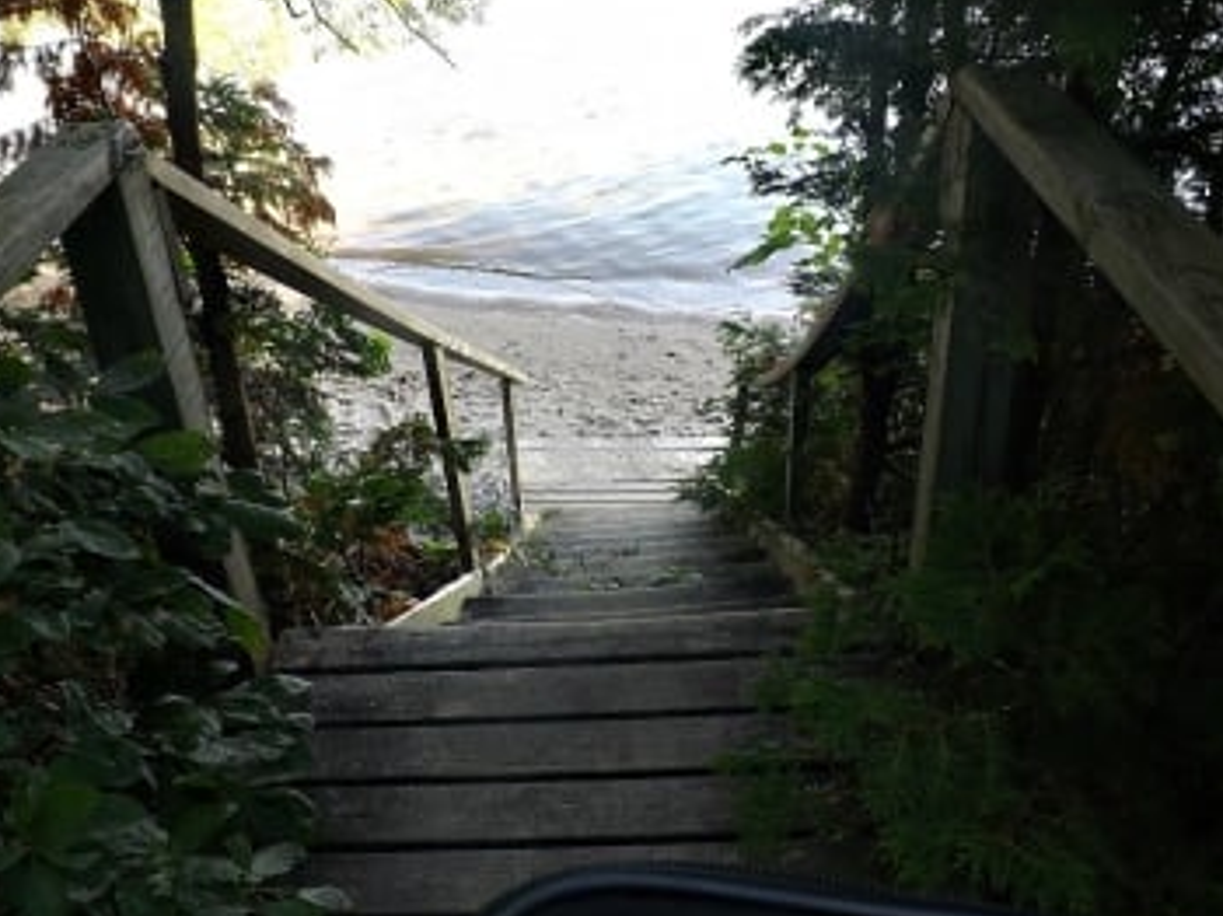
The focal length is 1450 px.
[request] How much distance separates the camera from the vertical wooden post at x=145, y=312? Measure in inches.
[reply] ~108.6 in.
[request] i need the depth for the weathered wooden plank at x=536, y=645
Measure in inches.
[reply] ~130.8 in.
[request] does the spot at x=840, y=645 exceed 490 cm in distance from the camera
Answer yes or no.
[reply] No.
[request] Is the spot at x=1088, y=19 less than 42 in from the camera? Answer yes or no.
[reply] No.
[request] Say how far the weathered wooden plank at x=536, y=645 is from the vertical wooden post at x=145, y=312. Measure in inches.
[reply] ~46.4 in.
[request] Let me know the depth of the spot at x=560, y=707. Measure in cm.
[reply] ~304.2 cm.
